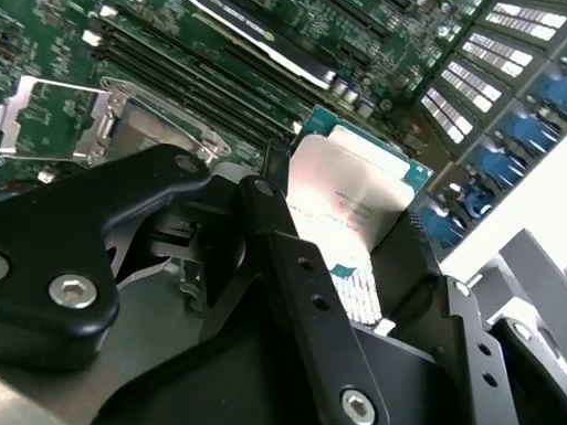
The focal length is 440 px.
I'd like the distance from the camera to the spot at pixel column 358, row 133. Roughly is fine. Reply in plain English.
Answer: Seen from the camera, the spot at pixel column 358, row 133 lies at a depth of 6 inches.
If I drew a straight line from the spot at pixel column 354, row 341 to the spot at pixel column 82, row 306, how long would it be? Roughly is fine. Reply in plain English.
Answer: The distance separating the spot at pixel column 354, row 341 and the spot at pixel column 82, row 306 is roughly 2 inches.
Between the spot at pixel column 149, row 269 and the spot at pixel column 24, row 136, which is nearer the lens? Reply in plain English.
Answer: Of the spot at pixel column 149, row 269 and the spot at pixel column 24, row 136, the one nearer the lens is the spot at pixel column 149, row 269.
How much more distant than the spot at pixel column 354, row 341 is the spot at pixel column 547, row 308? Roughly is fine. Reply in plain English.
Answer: The additional distance from the camera to the spot at pixel column 547, row 308, beyond the spot at pixel column 354, row 341, is 9 inches.
